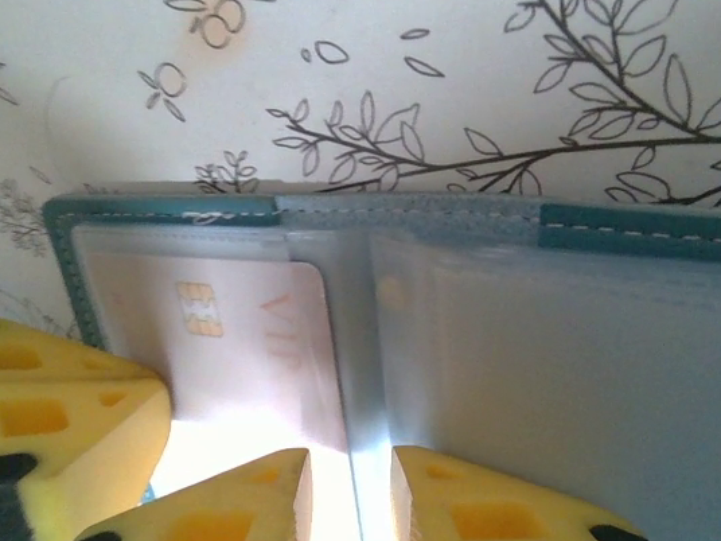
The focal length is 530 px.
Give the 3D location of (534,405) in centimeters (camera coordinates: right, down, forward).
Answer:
(2.4, 1.9, 7.3)

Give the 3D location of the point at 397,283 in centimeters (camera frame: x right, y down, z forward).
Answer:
(0.6, 0.2, 8.0)

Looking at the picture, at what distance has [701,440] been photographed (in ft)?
0.213

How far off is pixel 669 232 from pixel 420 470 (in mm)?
48

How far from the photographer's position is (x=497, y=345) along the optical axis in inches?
2.85

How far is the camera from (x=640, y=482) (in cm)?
7.0

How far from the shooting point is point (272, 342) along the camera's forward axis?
94 millimetres

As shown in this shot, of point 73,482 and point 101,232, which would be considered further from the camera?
point 101,232

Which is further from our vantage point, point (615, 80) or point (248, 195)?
point (248, 195)

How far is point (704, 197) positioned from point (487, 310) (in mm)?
30

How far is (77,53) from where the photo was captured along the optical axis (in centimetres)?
9.4

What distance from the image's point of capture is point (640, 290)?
6.3 centimetres

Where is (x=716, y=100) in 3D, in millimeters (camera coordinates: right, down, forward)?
(42, -20, 62)

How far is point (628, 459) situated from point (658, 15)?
55 mm

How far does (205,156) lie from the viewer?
92 mm

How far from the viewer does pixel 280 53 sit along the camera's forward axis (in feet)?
0.262

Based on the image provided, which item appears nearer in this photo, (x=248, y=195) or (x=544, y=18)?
(x=544, y=18)

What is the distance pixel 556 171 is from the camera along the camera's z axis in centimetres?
7.2

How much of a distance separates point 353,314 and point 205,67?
1.86 inches

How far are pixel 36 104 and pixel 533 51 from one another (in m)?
0.094

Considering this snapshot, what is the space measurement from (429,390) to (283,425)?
0.115 feet
